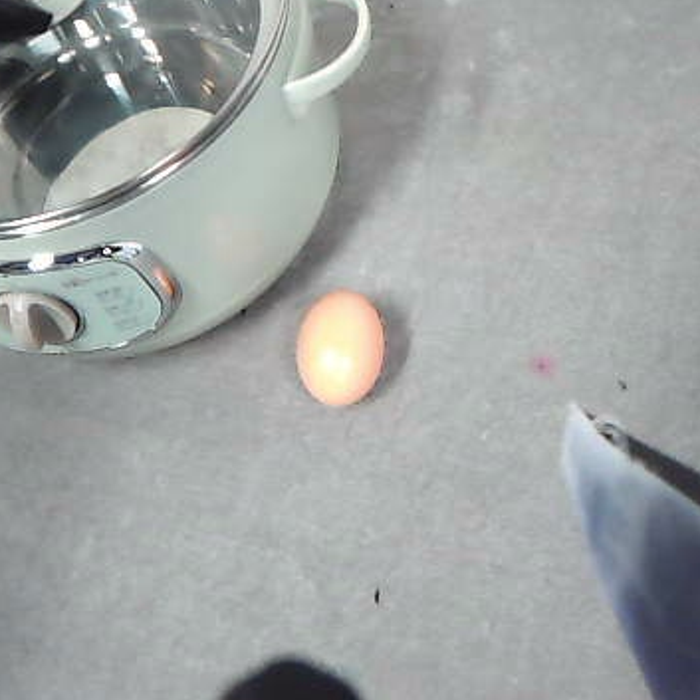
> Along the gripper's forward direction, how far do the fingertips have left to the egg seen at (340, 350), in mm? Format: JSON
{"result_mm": 260}
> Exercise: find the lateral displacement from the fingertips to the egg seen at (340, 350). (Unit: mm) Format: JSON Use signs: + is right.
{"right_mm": 29}
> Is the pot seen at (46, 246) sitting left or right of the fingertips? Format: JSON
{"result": "left"}
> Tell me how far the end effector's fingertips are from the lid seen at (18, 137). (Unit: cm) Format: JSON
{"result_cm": 45}
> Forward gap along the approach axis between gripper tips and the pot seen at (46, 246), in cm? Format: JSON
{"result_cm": 24}
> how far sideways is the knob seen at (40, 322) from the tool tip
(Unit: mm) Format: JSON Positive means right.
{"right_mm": -110}
